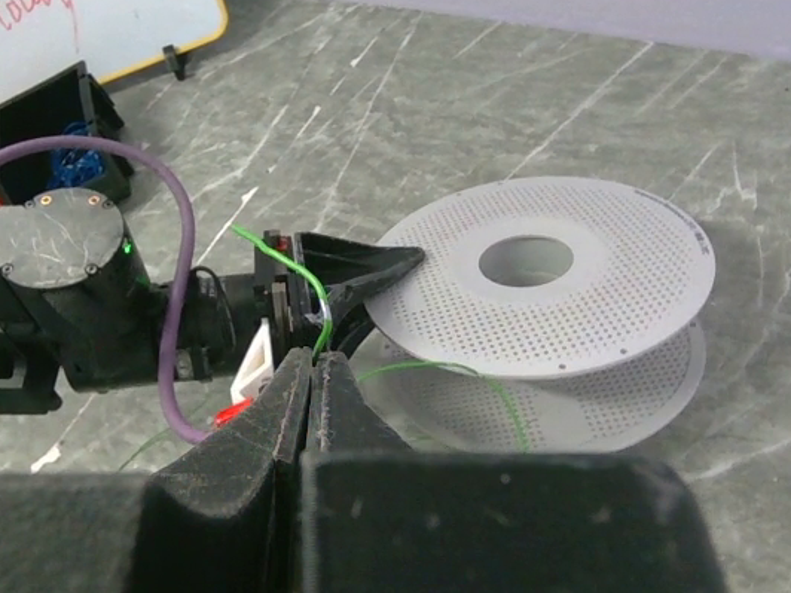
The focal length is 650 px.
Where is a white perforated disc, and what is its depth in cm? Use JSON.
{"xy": [585, 235], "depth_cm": 37.6}
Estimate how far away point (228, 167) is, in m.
0.664
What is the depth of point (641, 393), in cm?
38.3
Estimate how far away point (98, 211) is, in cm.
29.0
